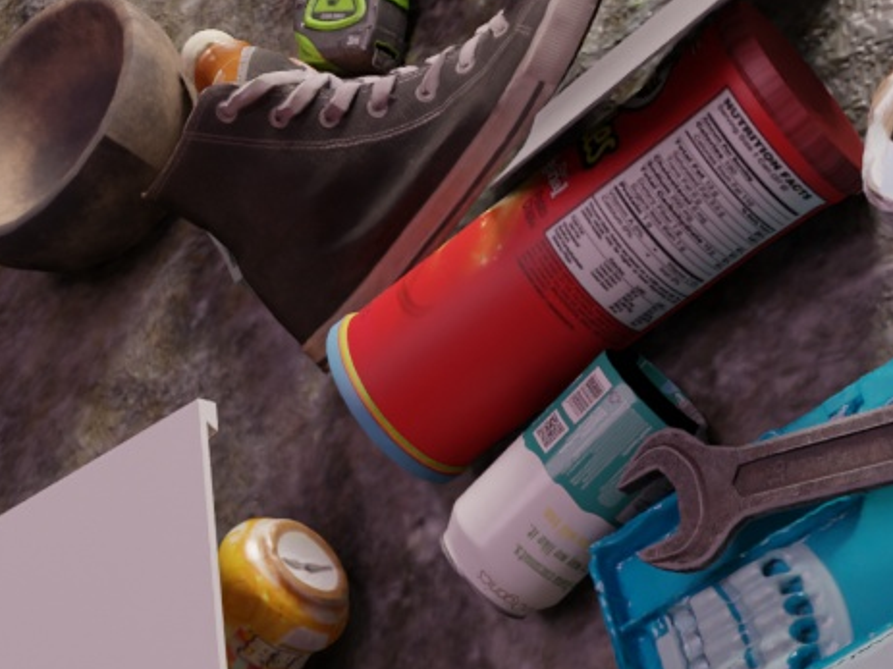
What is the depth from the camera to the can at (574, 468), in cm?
66.7
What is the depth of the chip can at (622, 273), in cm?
69.7
